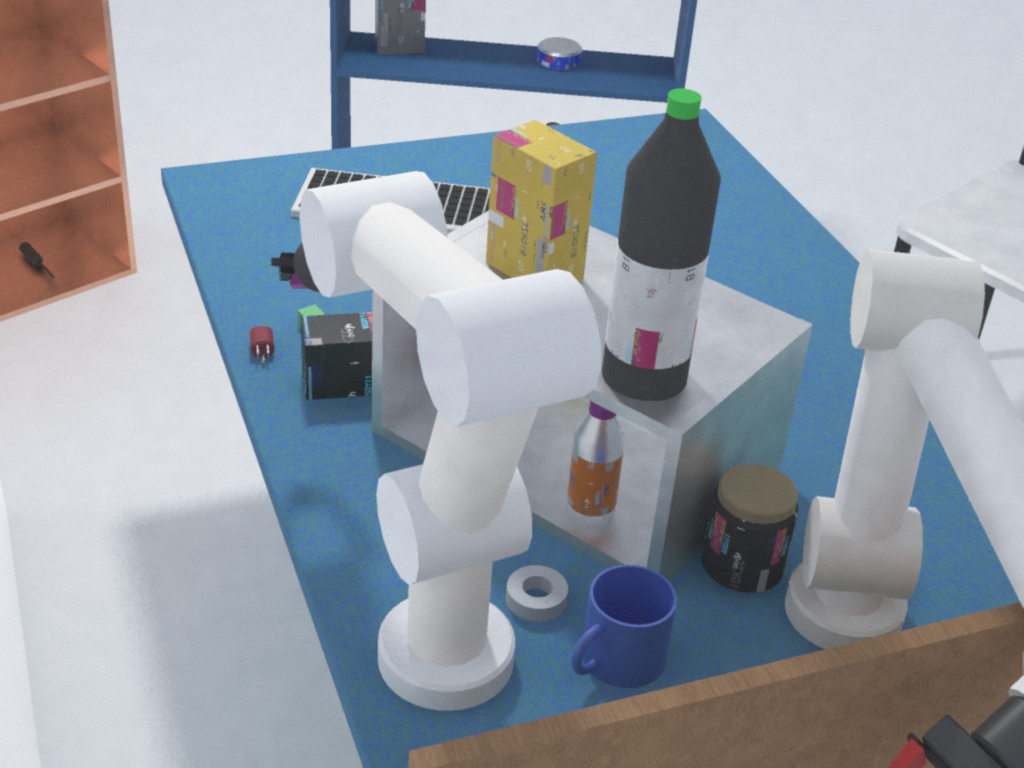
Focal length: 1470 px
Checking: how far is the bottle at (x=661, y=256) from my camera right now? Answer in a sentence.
It's about 1.36 m away.
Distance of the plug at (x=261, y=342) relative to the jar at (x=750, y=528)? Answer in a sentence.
I'd say 0.68 m.
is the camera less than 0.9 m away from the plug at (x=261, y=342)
Nope.
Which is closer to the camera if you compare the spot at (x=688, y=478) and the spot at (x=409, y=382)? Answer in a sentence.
It looks like the spot at (x=688, y=478) is nearer.
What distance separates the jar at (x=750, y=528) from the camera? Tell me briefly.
1.50 m or so.
